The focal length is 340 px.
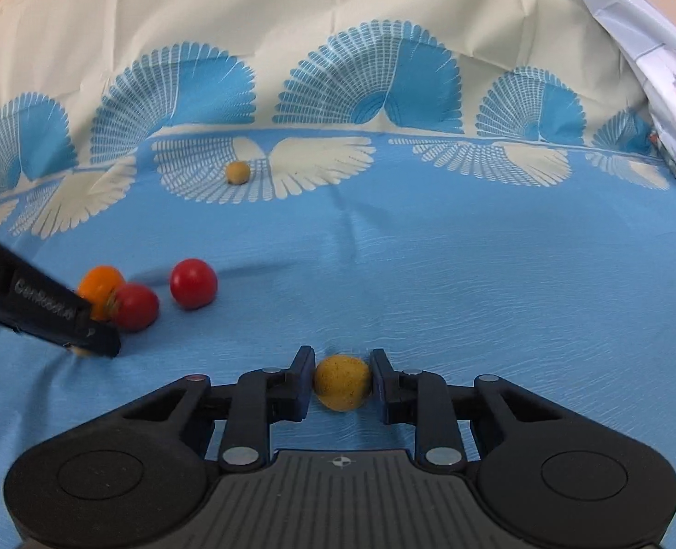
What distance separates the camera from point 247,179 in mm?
341

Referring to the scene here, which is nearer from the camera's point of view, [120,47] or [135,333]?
[135,333]

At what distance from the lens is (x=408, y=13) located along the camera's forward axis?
0.35 meters

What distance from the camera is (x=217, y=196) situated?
31.7cm

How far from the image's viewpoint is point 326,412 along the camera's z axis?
0.13 m

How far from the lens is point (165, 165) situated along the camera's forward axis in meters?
0.36

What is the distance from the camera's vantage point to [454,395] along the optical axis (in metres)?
0.09

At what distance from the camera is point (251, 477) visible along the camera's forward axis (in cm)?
5.1

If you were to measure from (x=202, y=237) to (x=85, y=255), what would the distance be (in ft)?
0.40

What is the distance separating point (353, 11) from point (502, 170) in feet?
0.91

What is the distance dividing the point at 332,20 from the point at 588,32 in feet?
1.66

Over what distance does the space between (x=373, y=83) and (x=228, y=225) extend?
0.26 meters

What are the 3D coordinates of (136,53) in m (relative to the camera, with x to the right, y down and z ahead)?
(-0.272, -0.297, 0.335)

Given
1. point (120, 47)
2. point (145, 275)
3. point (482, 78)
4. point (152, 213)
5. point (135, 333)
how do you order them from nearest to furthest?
1. point (135, 333)
2. point (145, 275)
3. point (152, 213)
4. point (120, 47)
5. point (482, 78)

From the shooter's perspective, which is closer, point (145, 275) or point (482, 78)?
point (145, 275)

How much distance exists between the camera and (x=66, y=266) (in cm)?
23.9

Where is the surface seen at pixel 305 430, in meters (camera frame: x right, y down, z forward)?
(-0.014, 0.064, 0.132)
